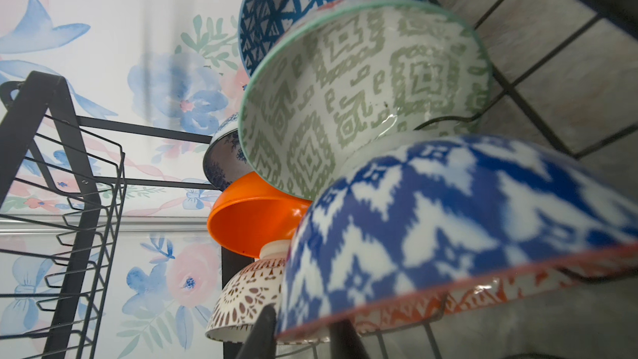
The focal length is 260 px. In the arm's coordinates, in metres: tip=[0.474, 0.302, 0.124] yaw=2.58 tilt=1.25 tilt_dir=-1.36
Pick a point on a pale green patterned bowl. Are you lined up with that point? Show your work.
Pale green patterned bowl: pixel (381, 65)
Going straight down, the gripper lands at: (466, 298)
Gap right in the image ~ 0.000 m
Gap up in the image ~ 0.122 m
Image right, in the arm's axes = (cos(yaw), sin(yaw)) = (cos(2.58), sin(2.58)) = (-0.846, 0.533)
Image up, in the arm's axes = (-sin(yaw), cos(yaw)) = (-0.533, -0.846)
Move = gap right * image right + gap up * image up = 0.000 * (-0.846, 0.533) + 0.122 * (-0.533, -0.846) = (-0.065, -0.103) m
New position = tip + move = (0.474, 0.302) + (-0.065, -0.103) = (0.409, 0.199) m
Length of the move = sqrt((-0.065)**2 + (-0.103)**2) = 0.122 m
Lined up (within 0.02 m)? 0.122 >= 0.02, so no
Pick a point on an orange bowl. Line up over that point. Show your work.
Orange bowl: pixel (257, 215)
Going straight down, the gripper lands at: (466, 298)
Gap right in the image ~ -0.145 m
Gap up in the image ~ 0.055 m
Image right, in the arm's axes = (cos(yaw), sin(yaw)) = (cos(2.58), sin(2.58)) = (-0.846, 0.533)
Image up, in the arm's axes = (-sin(yaw), cos(yaw)) = (-0.533, -0.846)
Move = gap right * image right + gap up * image up = -0.145 * (-0.846, 0.533) + 0.055 * (-0.533, -0.846) = (0.093, -0.124) m
New position = tip + move = (0.474, 0.302) + (0.093, -0.124) = (0.567, 0.178) m
Length of the move = sqrt(0.093**2 + (-0.124)**2) = 0.155 m
Lined up before the move (within 0.02 m)? 0.155 >= 0.02, so no
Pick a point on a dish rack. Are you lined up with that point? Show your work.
Dish rack: pixel (22, 124)
Going straight down, the gripper lands at: (466, 298)
Gap right in the image ~ -0.127 m
Gap up in the image ~ 0.101 m
Image right, in the arm's axes = (cos(yaw), sin(yaw)) = (cos(2.58), sin(2.58)) = (-0.846, 0.533)
Image up, in the arm's axes = (-sin(yaw), cos(yaw)) = (-0.533, -0.846)
Move = gap right * image right + gap up * image up = -0.127 * (-0.846, 0.533) + 0.101 * (-0.533, -0.846) = (0.054, -0.153) m
New position = tip + move = (0.474, 0.302) + (0.054, -0.153) = (0.528, 0.149) m
Length of the move = sqrt(0.054**2 + (-0.153)**2) = 0.162 m
Lined up (within 0.02 m)? 0.162 >= 0.02, so no
